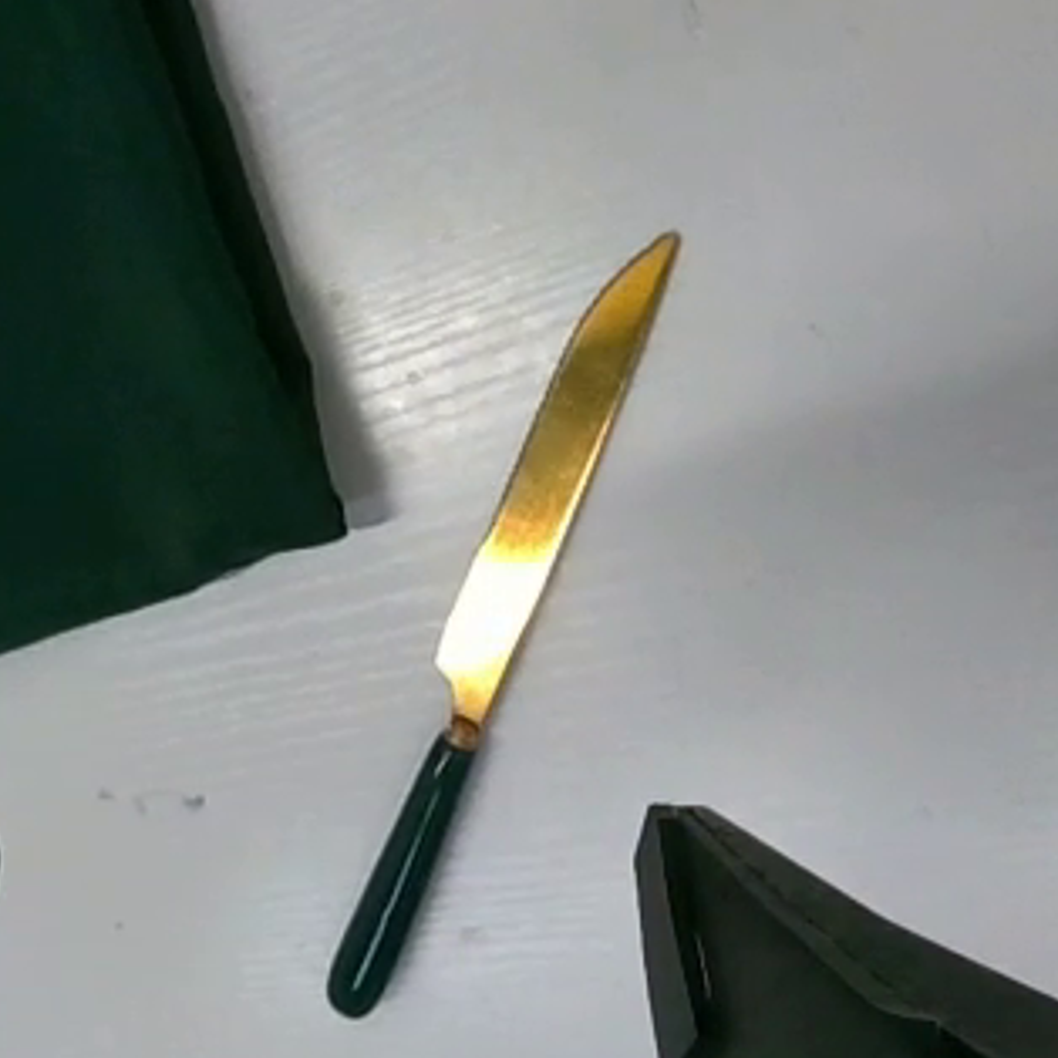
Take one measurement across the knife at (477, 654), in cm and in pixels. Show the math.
Physical size ≈ 18.9 cm
Edges: (337, 1007), (637, 253)
Size in the image = √((637 − 337)² + (1007 − 253)²) = 811 px
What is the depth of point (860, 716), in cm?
27.3
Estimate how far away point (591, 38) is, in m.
0.254
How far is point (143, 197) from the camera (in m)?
0.286
